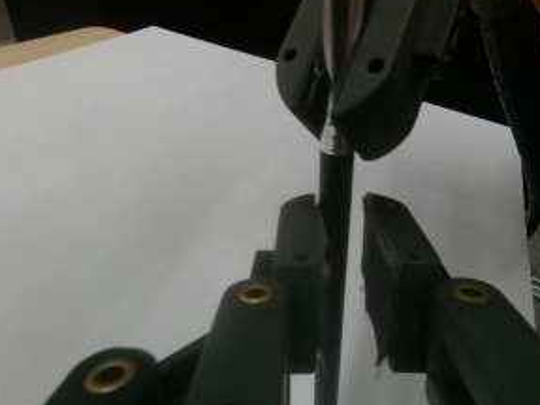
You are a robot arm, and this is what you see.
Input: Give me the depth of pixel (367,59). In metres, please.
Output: 0.075
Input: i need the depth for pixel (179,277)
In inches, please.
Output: 9.1
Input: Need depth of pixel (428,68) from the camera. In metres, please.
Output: 0.083
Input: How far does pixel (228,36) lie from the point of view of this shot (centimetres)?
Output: 110.9
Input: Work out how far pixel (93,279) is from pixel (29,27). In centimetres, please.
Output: 127.9
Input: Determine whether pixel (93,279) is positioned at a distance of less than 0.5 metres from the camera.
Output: yep
